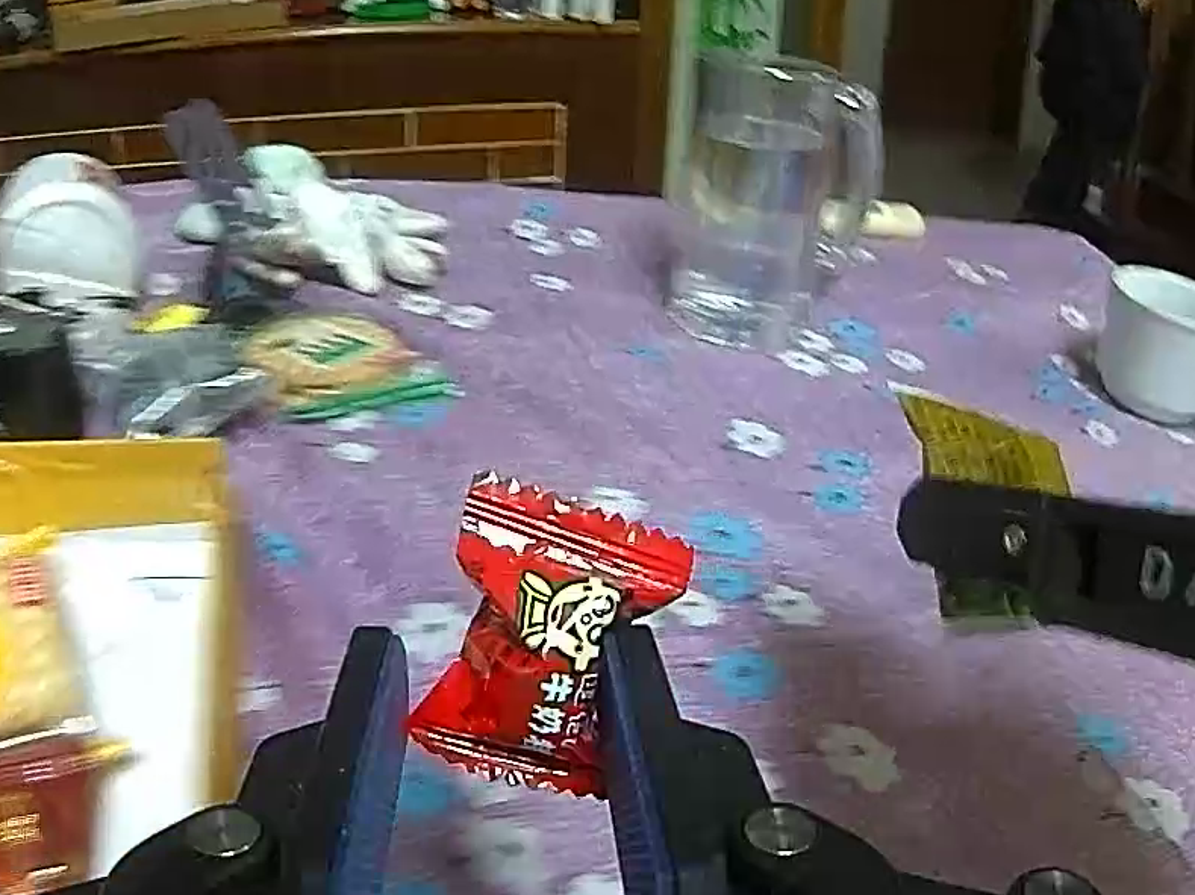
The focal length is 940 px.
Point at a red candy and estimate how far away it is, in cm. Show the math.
Position in the image: (556, 570)
Edges: (493, 777), (588, 507)
Apparent size = sqrt((588 - 493)^2 + (777 - 507)^2) = 286 px
True size ≈ 3.8 cm
Distance from the camera = focal length * true size / apparent size = 940 * 3.8 / 286 = 12.5 cm
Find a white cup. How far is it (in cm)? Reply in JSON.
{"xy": [1170, 338], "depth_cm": 39.8}
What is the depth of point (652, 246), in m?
0.599
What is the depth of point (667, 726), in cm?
9.6
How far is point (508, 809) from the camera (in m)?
0.227
